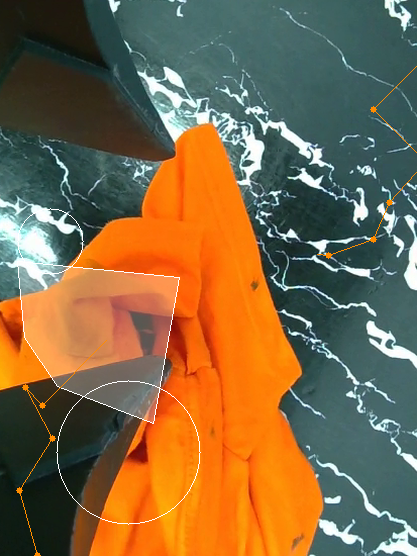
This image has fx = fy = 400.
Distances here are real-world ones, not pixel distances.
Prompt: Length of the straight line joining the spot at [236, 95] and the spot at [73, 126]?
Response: Around 15.4 centimetres

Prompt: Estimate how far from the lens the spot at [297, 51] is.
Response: Around 23.9 centimetres

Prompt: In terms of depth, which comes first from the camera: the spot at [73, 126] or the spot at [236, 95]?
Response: The spot at [73, 126]

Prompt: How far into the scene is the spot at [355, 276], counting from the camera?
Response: Around 25.5 centimetres

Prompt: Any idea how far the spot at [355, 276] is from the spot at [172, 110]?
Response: Around 15.7 centimetres

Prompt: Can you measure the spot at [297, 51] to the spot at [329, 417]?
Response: Around 23.6 centimetres

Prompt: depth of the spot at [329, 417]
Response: Around 26.3 centimetres

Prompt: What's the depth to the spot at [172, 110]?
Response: Around 23.8 centimetres

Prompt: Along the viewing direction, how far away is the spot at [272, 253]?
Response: Around 25.0 centimetres

